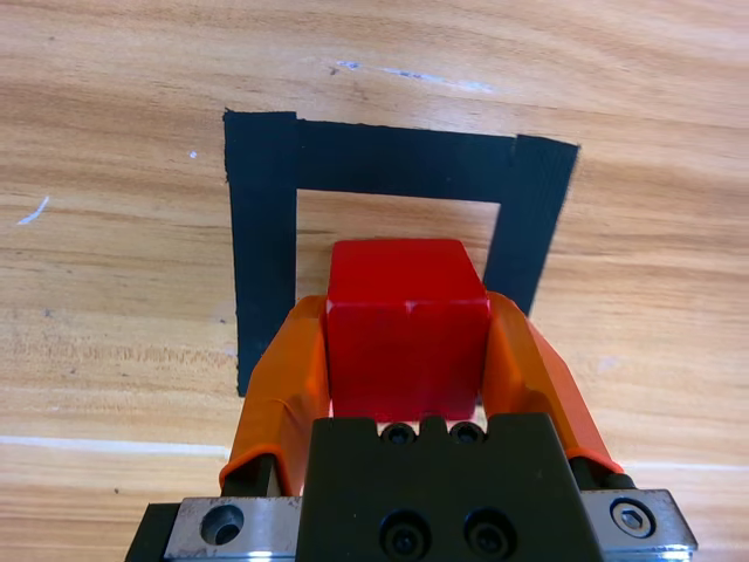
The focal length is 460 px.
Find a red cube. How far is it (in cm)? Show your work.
Position in the image: (406, 328)
Opposite edges: (327, 330), (487, 330)
Size in pixels = 487 − 327 = 160 px
Real size ≈ 4.0 cm
Depth = focal length × real size ÷ size in pixels = 460 × 4.0 ÷ 160 = 11.5 cm
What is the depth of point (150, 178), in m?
0.135
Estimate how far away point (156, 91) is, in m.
0.124
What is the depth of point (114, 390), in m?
0.171
